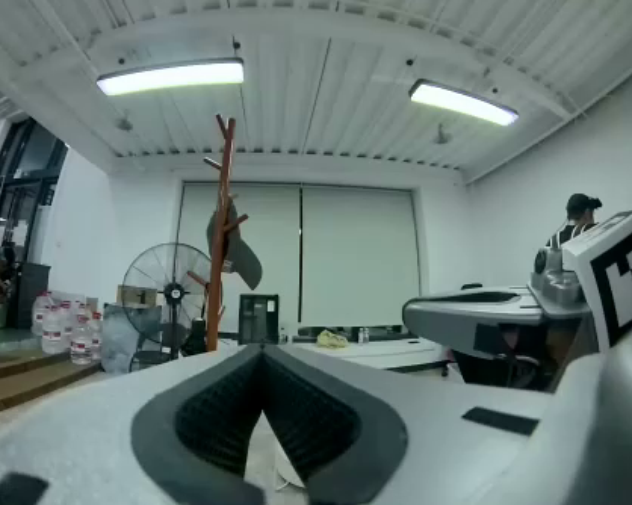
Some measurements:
Question: I want to know how far the spot at pixel (182, 118) is from the coat stand at (226, 189). [m]
Answer: 2.19 meters.

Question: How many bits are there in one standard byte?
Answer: Eight bits

Question: What's the straight distance from the spot at pixel (109, 191) over to the spot at pixel (158, 197)? [m]
Answer: 0.90 meters.

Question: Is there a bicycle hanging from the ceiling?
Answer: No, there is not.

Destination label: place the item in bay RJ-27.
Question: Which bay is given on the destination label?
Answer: RJ-27

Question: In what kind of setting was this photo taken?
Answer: An indoor workspace with white walls

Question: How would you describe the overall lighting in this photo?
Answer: The scene is brightly and evenly lit with a cool tone.

Question: How far from the spot at (241, 256) is the spot at pixel (325, 207)? [m]
Answer: 2.71 meters.

Question: The coat stand at (226, 189) — depth? [m]
Answer: 0.65 meters.

